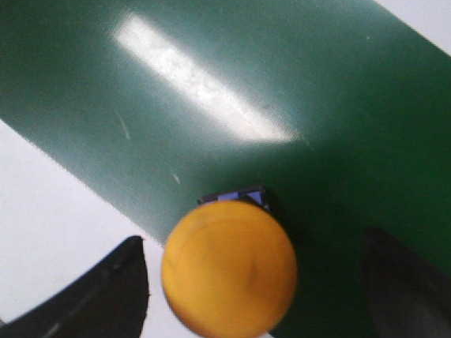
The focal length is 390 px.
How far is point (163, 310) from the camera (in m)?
0.255
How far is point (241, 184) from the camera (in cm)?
18.0
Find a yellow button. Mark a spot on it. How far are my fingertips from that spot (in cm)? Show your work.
Where the fingertips would meet: pixel (260, 262), depth: about 11.7 cm
Yellow button: pixel (229, 265), depth: about 9.5 cm
Ahead = object depth - fingertip depth = 9.5 - 11.7 = -2.2 cm
Right of the fingertips: about -0.8 cm
Down from the fingertips: about -0.5 cm
Total distance = sqrt(ahead^2 + right^2 + down^2) = sqrt((-2.2)^2 + (-0.8)^2 + (-0.5)^2) = 2.4 cm
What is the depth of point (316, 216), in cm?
17.8
